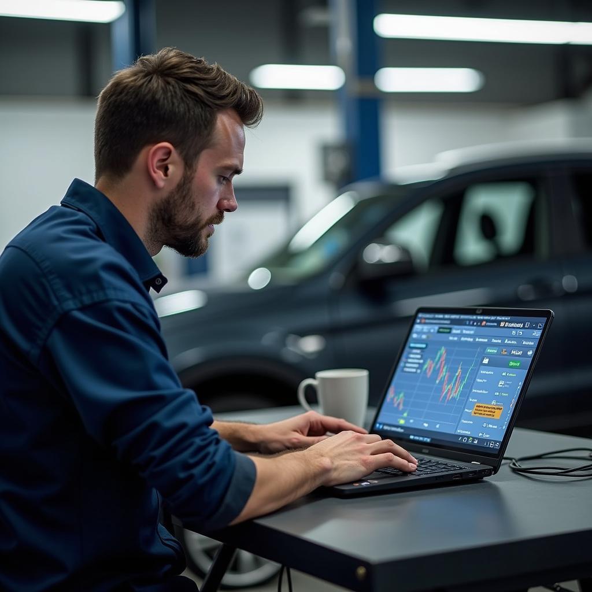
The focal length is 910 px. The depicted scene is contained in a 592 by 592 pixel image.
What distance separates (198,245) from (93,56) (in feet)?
29.6

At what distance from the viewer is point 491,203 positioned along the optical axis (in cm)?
425

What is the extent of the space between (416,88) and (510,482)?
36.4ft

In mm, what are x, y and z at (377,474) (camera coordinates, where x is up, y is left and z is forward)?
(-312, -143, 1581)

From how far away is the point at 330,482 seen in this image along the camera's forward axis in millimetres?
1498

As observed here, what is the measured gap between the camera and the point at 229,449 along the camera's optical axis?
1.36 meters

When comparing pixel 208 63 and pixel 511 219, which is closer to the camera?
pixel 208 63

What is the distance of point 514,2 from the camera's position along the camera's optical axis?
29.0 feet

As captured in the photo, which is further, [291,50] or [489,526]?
[291,50]

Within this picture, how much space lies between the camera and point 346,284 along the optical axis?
3871 mm

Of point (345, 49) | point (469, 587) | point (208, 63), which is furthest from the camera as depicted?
point (345, 49)

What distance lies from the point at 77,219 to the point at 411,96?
38.3ft

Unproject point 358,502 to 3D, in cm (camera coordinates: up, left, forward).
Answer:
(-33, -10, 146)

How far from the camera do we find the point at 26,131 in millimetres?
12219

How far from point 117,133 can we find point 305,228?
285 cm

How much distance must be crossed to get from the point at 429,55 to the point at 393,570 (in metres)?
10.2

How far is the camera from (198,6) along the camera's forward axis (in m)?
8.73

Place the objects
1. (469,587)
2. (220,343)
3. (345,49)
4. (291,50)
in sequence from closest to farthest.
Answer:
(469,587)
(220,343)
(345,49)
(291,50)

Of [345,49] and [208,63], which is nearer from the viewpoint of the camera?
[208,63]

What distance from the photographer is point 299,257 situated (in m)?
4.15

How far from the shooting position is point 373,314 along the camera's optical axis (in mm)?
3834

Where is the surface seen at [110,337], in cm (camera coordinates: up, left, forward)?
(-6, 27, 130)

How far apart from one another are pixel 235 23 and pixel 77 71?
7.92 ft
